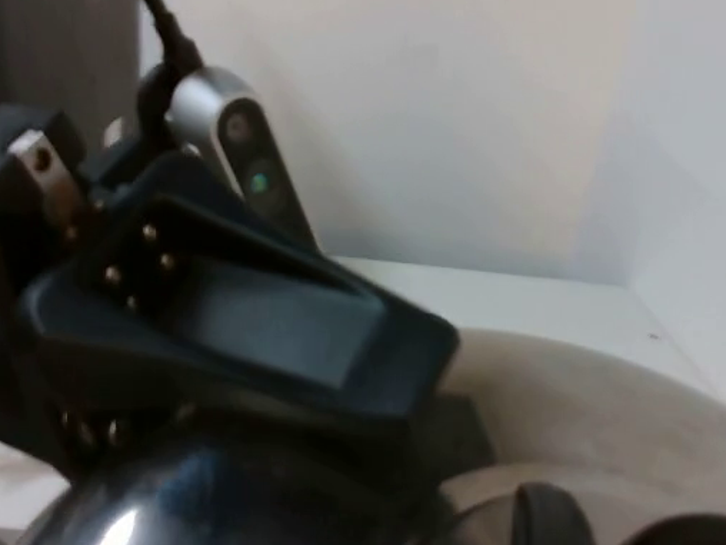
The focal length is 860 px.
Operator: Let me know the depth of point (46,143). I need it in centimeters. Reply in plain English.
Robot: In this image, the depth of point (46,143) is roughly 16.0 cm.
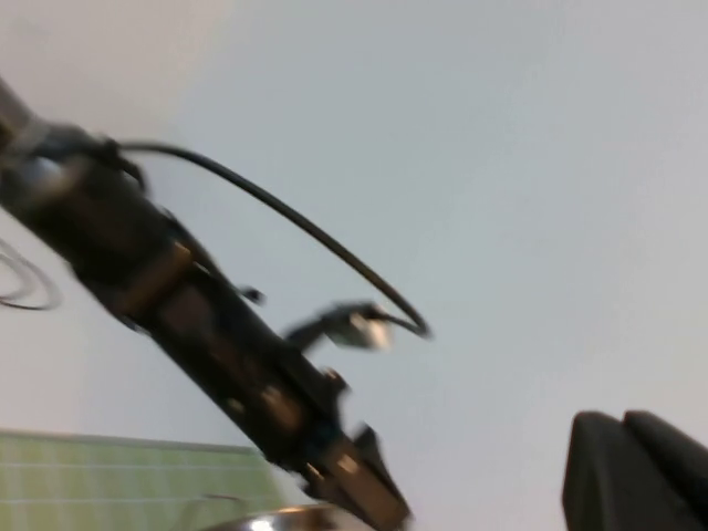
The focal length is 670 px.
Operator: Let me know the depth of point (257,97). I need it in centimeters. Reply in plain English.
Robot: In this image, the depth of point (257,97) is roughly 92.7 cm.
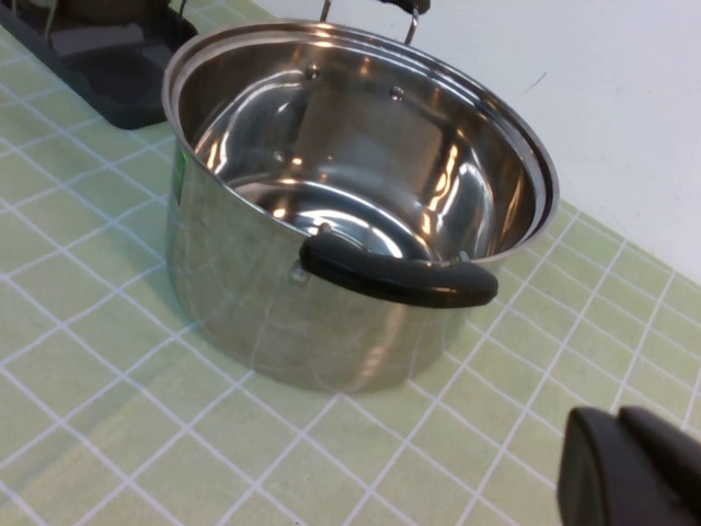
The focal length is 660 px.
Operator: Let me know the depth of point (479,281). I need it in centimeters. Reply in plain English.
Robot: In this image, the depth of point (479,281) is roughly 27.4 cm.
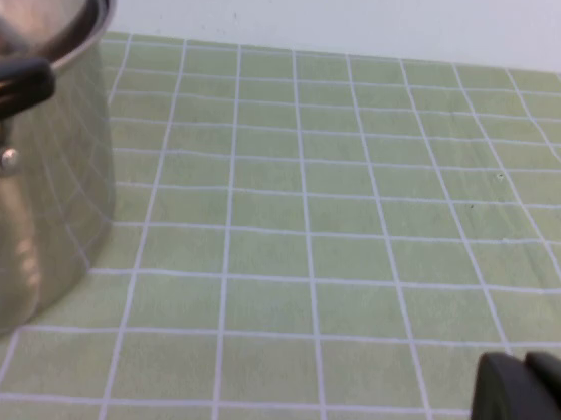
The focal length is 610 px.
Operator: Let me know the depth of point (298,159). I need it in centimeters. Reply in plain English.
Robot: In this image, the depth of point (298,159) is roughly 43.8 cm.
